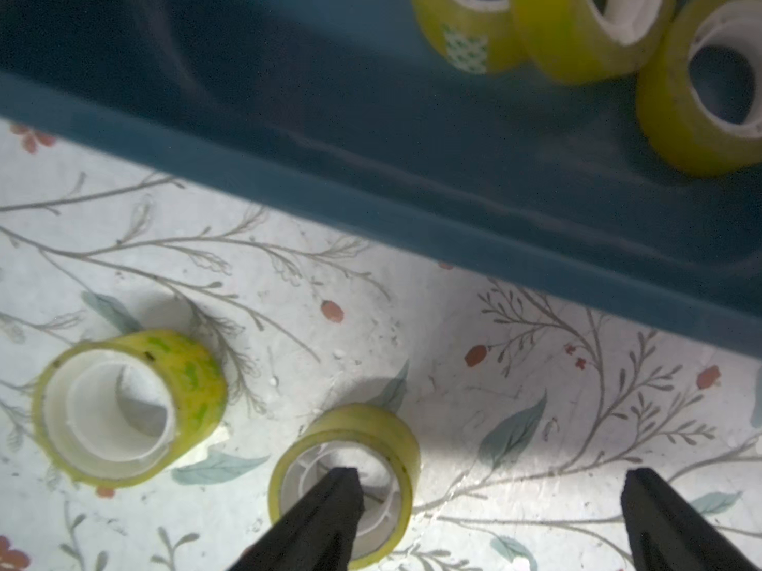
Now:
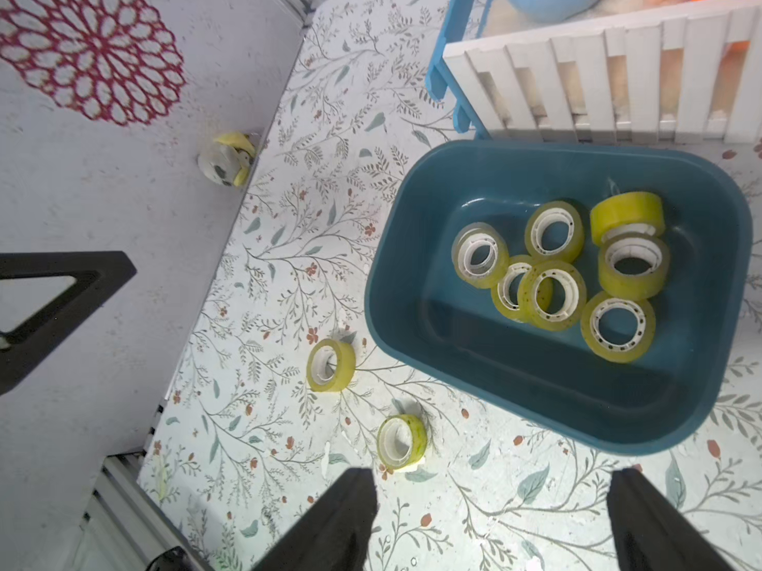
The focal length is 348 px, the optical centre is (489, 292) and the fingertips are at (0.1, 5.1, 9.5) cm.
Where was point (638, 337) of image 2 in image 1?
out of view
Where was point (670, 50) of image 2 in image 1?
out of view
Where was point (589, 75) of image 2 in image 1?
out of view
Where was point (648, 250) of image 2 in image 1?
out of view
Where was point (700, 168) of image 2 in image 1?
out of view
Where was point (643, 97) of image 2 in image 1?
out of view
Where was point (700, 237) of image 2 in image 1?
out of view
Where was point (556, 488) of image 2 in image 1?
[560, 434]
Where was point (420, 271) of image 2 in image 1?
out of view
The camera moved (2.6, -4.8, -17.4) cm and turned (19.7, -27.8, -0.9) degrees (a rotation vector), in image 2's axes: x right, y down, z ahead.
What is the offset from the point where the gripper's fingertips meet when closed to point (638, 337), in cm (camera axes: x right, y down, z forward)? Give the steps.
Match in image 1: out of view, so can't triangulate
Estimated depth ≈ 23.5 cm
Right of the camera ≈ 10.1 cm
Down from the camera ≈ 2.8 cm
Offset = (right, down, depth) - fingertips = (10.1, 2.8, 23.5) - (0.1, 5.1, 9.5) = (10.0, -2.3, 14.0) cm
If I closed now, would that point be between the fingertips? no
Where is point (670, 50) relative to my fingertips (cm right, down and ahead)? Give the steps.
Match in image 1: out of view, so can't triangulate
Estimated depth ≈ 21.0 cm
Right of the camera ≈ 11.0 cm
Down from the camera ≈ -13.7 cm
Offset = (right, down, depth) - fingertips = (11.0, -13.7, 21.0) - (0.1, 5.1, 9.5) = (10.9, -18.8, 11.5) cm
If I closed now, would that point be between the fingertips? no
